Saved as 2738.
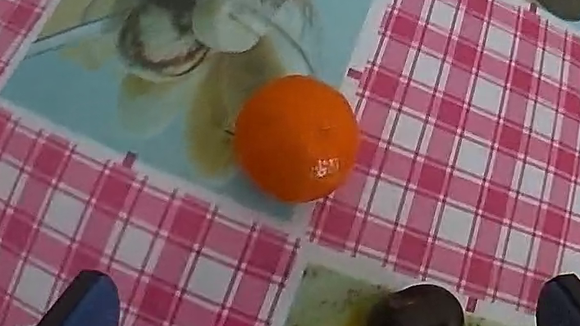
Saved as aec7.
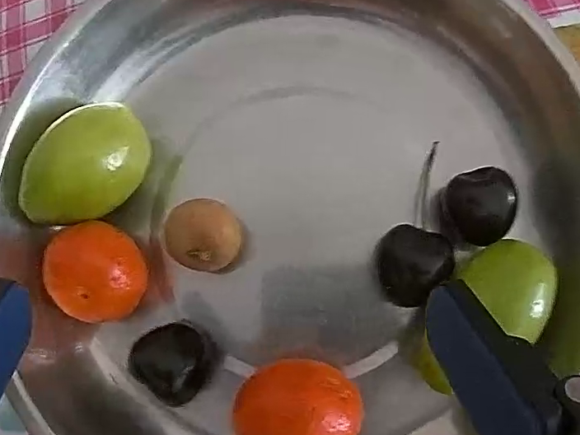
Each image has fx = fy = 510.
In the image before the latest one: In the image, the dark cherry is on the right.
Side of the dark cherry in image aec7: left.
